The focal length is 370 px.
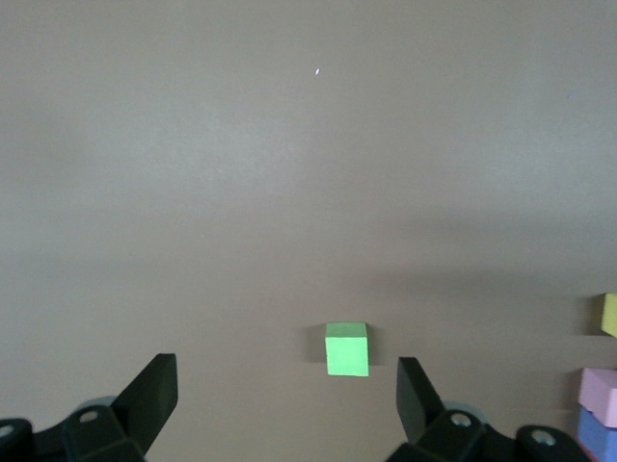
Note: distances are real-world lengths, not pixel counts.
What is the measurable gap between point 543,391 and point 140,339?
66.5 centimetres

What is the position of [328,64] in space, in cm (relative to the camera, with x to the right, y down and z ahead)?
(2.4, -24.8, 54.2)

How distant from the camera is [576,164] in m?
0.538

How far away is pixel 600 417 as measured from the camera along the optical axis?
0.544m

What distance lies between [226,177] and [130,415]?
49.0 cm

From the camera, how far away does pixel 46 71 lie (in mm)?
572

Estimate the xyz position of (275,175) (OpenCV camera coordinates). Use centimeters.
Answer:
(-5.5, -9.1, 57.1)

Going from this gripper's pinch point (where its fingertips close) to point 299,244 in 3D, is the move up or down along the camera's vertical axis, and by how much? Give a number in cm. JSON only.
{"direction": "up", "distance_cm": 4.7}

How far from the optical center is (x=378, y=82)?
1.773 ft

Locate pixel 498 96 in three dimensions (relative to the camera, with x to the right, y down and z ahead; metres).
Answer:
(0.269, -0.199, 0.532)

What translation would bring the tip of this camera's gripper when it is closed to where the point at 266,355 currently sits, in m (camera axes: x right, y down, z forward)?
(-0.064, 0.137, 0.451)

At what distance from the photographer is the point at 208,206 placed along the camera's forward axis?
58.6 cm

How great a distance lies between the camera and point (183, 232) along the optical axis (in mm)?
595

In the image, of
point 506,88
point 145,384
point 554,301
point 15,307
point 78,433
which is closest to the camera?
point 78,433

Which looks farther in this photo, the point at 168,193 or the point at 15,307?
the point at 15,307

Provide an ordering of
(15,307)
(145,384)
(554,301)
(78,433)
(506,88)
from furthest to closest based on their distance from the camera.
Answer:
(15,307) > (554,301) > (506,88) > (145,384) > (78,433)

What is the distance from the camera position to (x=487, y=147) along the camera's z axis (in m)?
0.543

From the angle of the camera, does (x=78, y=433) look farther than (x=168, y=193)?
No

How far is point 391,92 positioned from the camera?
0.541 m

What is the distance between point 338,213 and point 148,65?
36.4 centimetres

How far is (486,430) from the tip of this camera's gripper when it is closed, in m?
0.085

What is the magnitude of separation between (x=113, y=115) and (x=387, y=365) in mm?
586

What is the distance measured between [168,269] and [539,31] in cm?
65.4

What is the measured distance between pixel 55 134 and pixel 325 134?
427 millimetres

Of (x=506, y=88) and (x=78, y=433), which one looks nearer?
(x=78, y=433)

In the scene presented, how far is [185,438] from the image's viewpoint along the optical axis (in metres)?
0.651

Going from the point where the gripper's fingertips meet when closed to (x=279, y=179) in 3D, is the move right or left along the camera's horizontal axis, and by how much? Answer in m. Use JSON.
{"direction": "left", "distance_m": 0.039}
